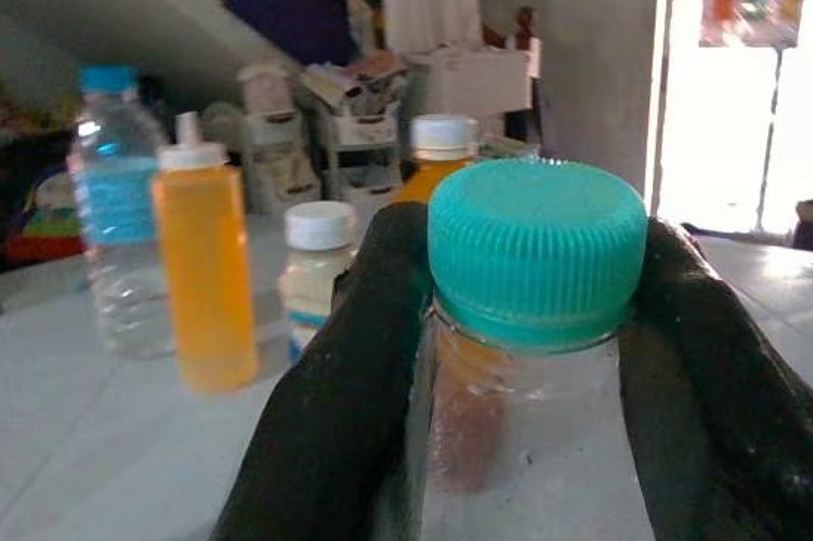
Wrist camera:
Query: Before I do anything, I need to know how wide the teal cap at (x=534, y=240) is. Give it in centimetres. Roughly is fine.
Result: 3
Query: From this vantage point, how far off is the teal cap at (x=534, y=240) in centimetres? Roughly is fine.
Result: 7
